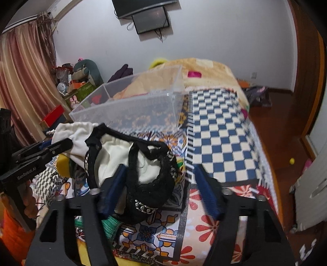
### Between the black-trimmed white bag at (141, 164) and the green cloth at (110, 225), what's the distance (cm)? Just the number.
8.0

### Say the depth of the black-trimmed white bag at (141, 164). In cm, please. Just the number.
13.2

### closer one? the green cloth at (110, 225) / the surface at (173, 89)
green cloth at (110, 225)

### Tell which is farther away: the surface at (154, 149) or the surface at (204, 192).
surface at (154, 149)

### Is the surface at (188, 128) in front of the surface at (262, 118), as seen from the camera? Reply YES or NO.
YES

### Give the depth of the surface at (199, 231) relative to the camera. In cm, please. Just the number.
9.8

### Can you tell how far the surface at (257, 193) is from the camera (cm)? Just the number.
10.3

